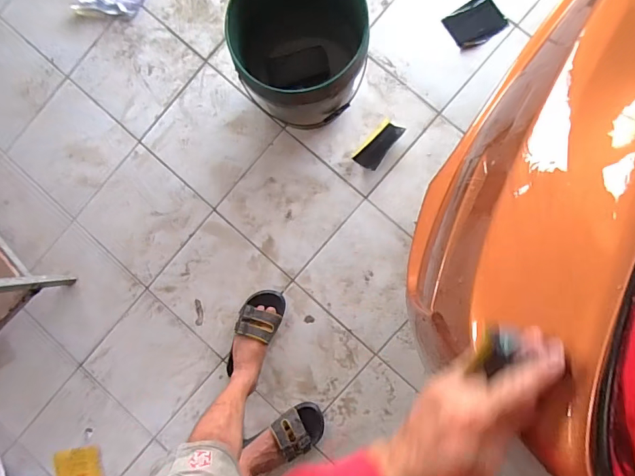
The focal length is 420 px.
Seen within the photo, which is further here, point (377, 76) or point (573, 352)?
point (377, 76)

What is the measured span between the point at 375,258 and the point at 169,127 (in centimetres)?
69.6

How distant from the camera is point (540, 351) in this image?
37.0cm

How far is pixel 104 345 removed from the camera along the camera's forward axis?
1.18m

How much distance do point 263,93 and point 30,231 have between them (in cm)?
86.2

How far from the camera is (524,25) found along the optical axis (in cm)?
113.2

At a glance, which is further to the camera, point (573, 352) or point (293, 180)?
point (293, 180)

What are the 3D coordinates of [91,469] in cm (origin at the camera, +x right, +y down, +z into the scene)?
(-66.2, 67.8, 119.2)

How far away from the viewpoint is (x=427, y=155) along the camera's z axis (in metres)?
1.15

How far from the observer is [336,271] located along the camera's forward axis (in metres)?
1.16

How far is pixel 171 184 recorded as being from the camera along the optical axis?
1187mm

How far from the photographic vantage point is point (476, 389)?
0.37 metres

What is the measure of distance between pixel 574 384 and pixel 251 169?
3.163 ft

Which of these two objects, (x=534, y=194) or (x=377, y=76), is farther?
(x=377, y=76)

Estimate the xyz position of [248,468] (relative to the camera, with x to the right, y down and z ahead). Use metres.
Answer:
(-0.177, 0.585, 1.053)

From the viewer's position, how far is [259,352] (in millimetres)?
1094

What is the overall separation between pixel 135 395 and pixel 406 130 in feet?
3.52

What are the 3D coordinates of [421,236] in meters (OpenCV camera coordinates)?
(0.180, -0.003, 0.741)

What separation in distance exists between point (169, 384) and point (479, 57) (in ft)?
4.11

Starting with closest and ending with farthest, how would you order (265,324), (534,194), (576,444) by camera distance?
(576,444)
(534,194)
(265,324)

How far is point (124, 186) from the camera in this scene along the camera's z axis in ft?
3.95

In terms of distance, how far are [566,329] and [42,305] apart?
128.4 cm

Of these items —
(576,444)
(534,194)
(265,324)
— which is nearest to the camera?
(576,444)
